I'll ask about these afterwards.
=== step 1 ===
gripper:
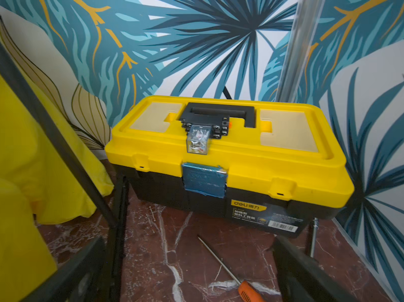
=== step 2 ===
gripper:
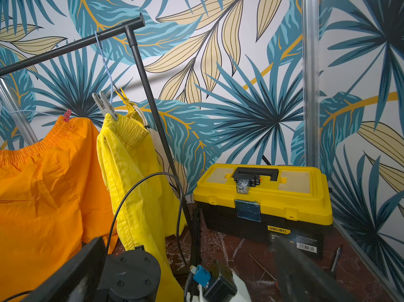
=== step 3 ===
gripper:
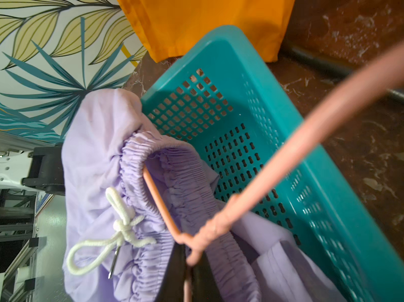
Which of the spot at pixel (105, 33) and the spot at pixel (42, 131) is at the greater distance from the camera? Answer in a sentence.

The more distant is the spot at pixel (42, 131).

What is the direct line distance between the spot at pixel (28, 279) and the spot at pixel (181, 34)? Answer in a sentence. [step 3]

It comes to 800 millimeters.

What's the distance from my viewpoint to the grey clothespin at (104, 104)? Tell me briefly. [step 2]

291 millimeters, roughly.

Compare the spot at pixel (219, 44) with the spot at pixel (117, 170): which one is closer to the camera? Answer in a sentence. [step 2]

It's the spot at pixel (117, 170).

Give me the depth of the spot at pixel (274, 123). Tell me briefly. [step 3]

Looks like 122 millimeters.

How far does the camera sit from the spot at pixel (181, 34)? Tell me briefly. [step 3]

Estimated at 315 millimeters.

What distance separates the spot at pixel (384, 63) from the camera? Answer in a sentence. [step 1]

I'd say 277 millimeters.

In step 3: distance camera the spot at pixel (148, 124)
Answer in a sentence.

It's roughly 162 millimeters from the lens.

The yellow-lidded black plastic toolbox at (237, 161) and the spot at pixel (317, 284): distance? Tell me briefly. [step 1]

Just about 170 millimeters.

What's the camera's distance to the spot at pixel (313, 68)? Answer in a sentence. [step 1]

Its depth is about 408 millimeters.

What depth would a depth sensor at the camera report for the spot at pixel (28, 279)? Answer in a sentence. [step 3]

I'd estimate 497 millimeters.

